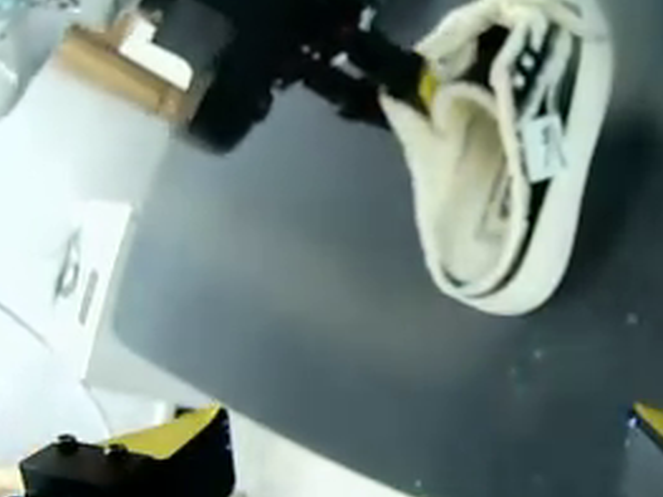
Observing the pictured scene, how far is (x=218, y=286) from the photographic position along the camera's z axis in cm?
56.9

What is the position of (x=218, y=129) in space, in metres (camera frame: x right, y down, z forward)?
(-0.056, -0.057, 0.253)

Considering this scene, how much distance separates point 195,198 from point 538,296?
49.1 centimetres

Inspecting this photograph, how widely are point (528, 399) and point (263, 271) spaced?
0.30 meters

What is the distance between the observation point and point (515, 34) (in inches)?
10.37

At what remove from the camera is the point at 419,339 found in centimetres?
36.4

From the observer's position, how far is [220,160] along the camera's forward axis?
0.66 m

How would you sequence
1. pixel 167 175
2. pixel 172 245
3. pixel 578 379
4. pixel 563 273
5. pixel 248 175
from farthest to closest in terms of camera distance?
pixel 167 175 > pixel 172 245 > pixel 248 175 > pixel 563 273 > pixel 578 379

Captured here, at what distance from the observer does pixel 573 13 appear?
0.950 feet

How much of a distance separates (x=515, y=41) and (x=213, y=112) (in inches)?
6.36

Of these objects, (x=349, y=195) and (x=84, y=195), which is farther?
(x=84, y=195)

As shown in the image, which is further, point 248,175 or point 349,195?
point 248,175

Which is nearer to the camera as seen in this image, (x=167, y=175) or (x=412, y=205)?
(x=412, y=205)

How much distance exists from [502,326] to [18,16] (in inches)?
13.38

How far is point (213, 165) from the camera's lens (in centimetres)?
66.6

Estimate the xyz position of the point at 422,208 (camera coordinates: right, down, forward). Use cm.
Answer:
(5.5, -2.5, 32.1)

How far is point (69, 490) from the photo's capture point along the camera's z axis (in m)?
0.07

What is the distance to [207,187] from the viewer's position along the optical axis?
656mm

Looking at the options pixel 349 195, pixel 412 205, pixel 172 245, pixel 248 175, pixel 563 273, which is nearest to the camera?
pixel 563 273

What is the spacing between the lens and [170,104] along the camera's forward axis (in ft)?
4.83

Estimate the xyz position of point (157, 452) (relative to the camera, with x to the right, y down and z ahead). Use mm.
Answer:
(-32, 36, 87)

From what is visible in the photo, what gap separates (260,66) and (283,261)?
0.888ft

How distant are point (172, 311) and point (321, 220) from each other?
26.0 cm
